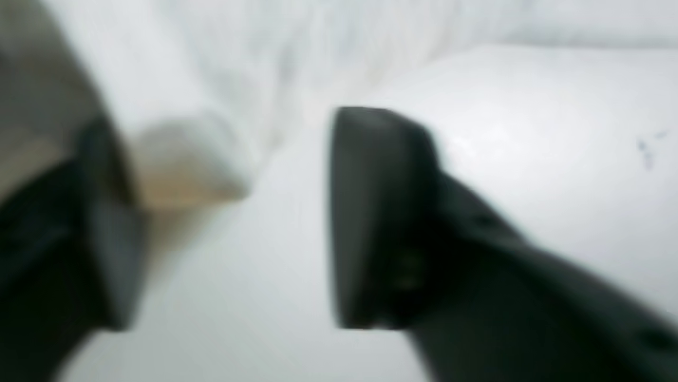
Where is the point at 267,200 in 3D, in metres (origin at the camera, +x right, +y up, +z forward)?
(-0.019, -0.002, 0.130)

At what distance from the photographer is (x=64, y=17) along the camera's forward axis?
98 mm

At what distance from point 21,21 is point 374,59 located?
0.088m

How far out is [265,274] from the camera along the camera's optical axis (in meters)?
0.133

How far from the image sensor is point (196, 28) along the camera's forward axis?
0.117 meters

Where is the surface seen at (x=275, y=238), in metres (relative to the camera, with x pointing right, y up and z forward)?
(-0.017, -0.012, 0.133)

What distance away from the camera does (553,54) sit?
17.7cm

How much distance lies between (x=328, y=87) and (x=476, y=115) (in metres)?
0.052

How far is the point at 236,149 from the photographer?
4.87 inches

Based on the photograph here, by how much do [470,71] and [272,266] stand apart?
84 millimetres

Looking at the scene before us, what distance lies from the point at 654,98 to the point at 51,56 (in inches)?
7.89

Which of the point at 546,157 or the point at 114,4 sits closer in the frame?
the point at 114,4

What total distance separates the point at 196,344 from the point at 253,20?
8.2 cm

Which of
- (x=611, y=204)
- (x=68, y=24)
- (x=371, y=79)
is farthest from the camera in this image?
(x=611, y=204)

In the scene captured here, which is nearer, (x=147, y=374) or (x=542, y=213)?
(x=147, y=374)

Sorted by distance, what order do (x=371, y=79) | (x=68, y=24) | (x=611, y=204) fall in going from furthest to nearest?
(x=611, y=204) → (x=371, y=79) → (x=68, y=24)

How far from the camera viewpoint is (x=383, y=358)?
155 mm

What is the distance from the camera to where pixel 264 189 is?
12.9 cm

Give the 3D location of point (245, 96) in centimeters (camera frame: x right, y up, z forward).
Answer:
(-2.3, 2.3, 12.5)

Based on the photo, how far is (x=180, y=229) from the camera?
0.120 metres

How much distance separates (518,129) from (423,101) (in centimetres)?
3.6

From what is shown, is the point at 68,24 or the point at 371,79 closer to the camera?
the point at 68,24

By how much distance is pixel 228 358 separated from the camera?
131mm
